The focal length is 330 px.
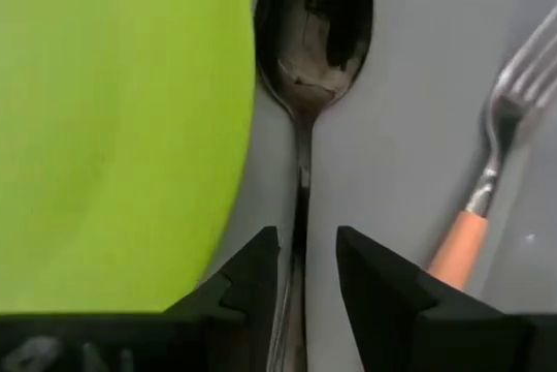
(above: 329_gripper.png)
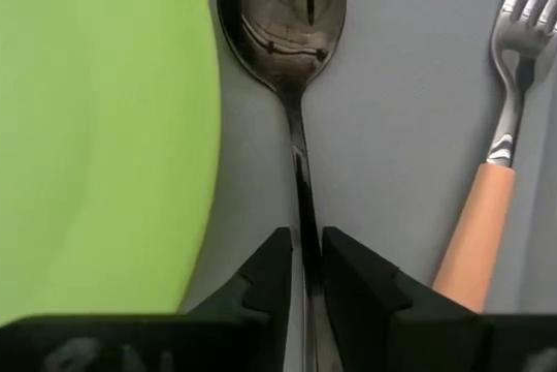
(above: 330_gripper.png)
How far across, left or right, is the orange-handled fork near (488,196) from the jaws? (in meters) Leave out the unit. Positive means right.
0.056
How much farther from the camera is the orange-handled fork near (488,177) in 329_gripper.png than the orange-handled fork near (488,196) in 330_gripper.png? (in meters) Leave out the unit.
0.024
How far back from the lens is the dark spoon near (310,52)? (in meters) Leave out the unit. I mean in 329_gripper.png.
0.120
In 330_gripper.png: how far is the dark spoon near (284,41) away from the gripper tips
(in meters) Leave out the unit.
0.066
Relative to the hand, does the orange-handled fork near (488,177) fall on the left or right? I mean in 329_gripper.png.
right
